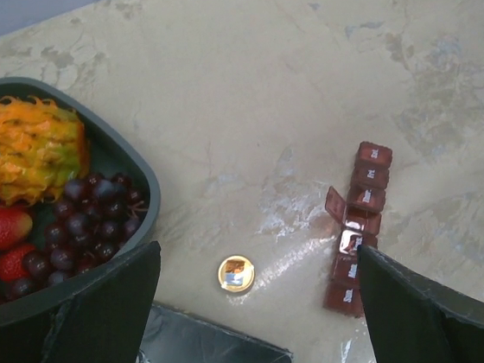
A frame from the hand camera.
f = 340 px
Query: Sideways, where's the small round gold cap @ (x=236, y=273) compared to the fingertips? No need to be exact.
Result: left: 3 centimeters
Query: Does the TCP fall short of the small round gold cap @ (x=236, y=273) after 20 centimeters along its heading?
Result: no
